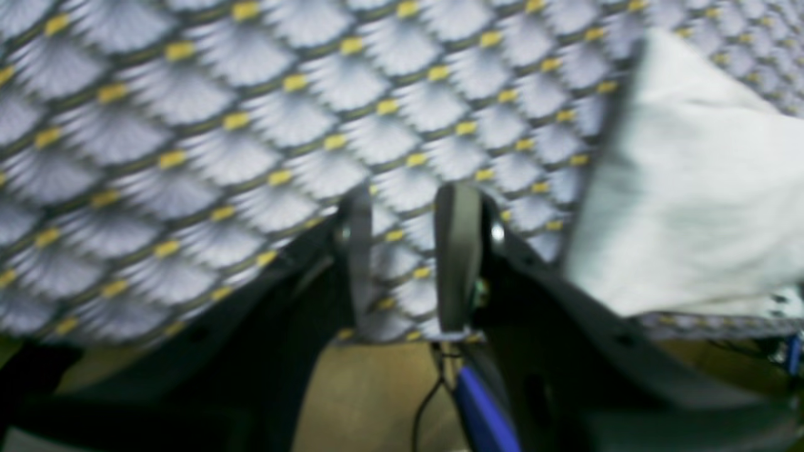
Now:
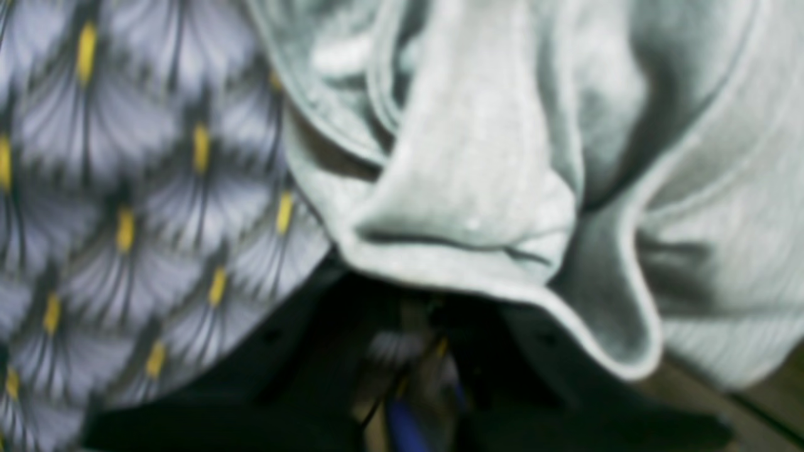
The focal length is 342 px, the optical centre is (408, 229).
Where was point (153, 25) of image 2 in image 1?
[548, 142]
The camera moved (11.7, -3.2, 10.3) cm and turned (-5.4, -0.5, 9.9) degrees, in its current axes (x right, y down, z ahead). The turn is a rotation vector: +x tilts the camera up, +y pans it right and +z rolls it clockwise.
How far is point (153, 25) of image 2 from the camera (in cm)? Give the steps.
Match in image 1: (548, 142)
Lens distortion: small
Corrected for the turn = (548, 142) rotated by (5.4, 0.5, -9.9) degrees = (536, 82)
Parallax in x = 536 - 153 = 383 px
Pixels from centre = 536 - 408 = 128 px
Depth = (focal length · move right - pixels from centre · move ahead) / parallax = (342 · 11.7 - 128 · 10.3) / 383 = (4001.4 - 1318.4) / 383 = 2683 / 383 = 7.0 cm
